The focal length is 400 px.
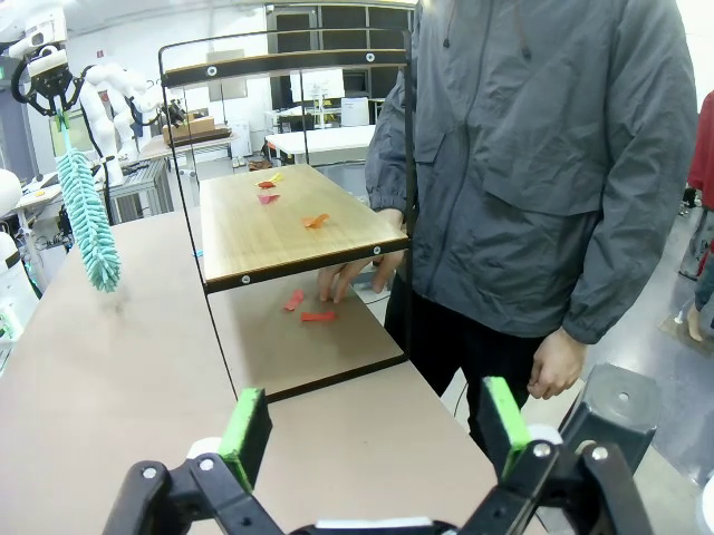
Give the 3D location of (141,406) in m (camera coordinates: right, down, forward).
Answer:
(-0.259, 0.154, 0.414)

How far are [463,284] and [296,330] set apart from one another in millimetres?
244

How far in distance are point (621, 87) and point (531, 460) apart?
0.404 m

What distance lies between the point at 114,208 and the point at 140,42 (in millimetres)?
4406

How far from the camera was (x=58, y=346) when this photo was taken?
1.682 feet

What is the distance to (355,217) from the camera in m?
0.451

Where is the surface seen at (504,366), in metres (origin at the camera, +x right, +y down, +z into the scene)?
(0.232, 0.141, 0.596)

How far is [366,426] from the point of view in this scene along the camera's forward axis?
39.2 cm

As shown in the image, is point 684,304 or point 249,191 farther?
point 684,304

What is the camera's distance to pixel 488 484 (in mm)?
317

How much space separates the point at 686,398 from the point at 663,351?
1.054 ft

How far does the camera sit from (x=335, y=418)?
403 mm

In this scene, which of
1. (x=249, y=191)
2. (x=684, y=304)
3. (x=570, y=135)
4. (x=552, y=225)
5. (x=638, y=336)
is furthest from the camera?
(x=684, y=304)

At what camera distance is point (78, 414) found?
0.394 meters

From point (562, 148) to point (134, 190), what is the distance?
2261 millimetres

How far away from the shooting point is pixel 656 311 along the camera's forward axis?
5.733 ft

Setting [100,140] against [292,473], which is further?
[100,140]

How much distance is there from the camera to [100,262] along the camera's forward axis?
566mm

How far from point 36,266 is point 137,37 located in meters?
4.671

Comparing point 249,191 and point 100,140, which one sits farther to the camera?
point 100,140

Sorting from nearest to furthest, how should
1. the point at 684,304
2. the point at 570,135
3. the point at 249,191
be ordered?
1. the point at 570,135
2. the point at 249,191
3. the point at 684,304

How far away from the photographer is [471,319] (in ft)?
2.001

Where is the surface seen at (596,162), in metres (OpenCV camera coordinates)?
(0.265, -0.128, 0.380)
